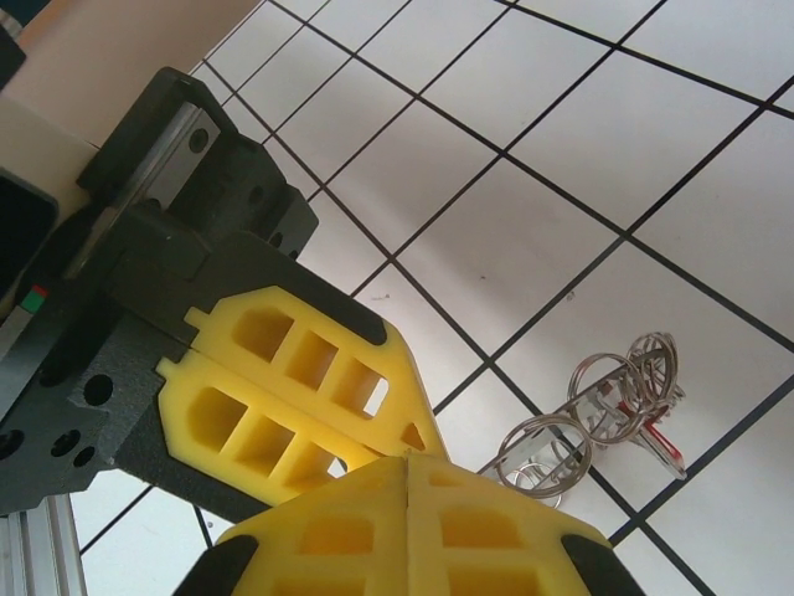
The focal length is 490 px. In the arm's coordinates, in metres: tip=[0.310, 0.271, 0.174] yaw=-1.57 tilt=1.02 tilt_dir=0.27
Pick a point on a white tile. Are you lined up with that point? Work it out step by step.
White tile: pixel (635, 127)
Spot straight below the gripper: (546, 534)
Gap right in the picture ≈ 0.086 m
Gap up in the picture ≈ 0.212 m
Picture right, in the arm's axes = (cos(yaw), sin(yaw)) = (cos(-1.57), sin(-1.57)) = (0.001, -1.000)
Picture up, in the arm's axes = (-sin(yaw), cos(yaw)) = (1.000, 0.001)
Move = gap right · picture right + gap up · picture up = 0.086 · (0.001, -1.000) + 0.212 · (1.000, 0.001) = (0.212, -0.086) m
New position = tip + move = (0.310, 0.271) + (0.212, -0.086) = (0.522, 0.185) m
Distance to move = √(0.212² + (-0.086)²) = 0.229 m
Lined up (within 0.02 m)? 0.229 ≥ 0.02, so no
